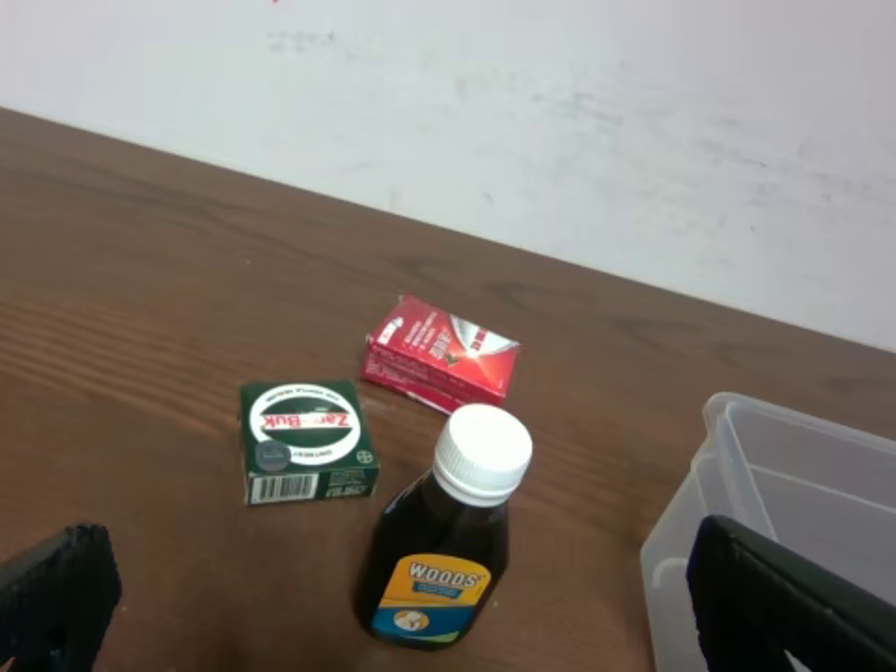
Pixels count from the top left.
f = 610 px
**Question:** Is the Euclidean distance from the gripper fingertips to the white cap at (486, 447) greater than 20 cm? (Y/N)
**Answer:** N

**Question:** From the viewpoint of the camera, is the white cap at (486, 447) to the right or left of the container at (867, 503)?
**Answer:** left

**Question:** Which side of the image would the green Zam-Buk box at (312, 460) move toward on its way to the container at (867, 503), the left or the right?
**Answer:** right

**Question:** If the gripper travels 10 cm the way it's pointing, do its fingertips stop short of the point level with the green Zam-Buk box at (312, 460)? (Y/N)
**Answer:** Y

